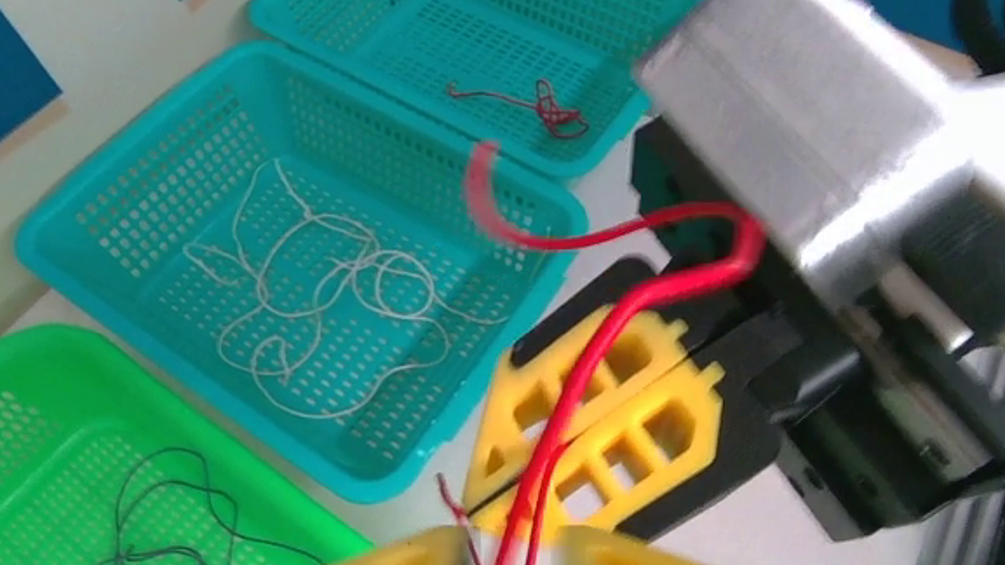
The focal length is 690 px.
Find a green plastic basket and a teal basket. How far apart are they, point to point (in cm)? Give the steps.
Green plastic basket: at (61, 435), depth ≈ 50.7 cm
Teal basket: at (352, 391), depth ≈ 53.5 cm
Difference across the image ≈ 21.5 cm
Depth difference = 53.5 - 50.7 = 2.8 cm
Straight-line distance = √(difference across the image² + depth difference²) = √(21.5² + 2.8²) = 21.7 cm
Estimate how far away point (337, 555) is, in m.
0.398
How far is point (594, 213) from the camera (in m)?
0.619
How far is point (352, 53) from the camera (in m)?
0.707
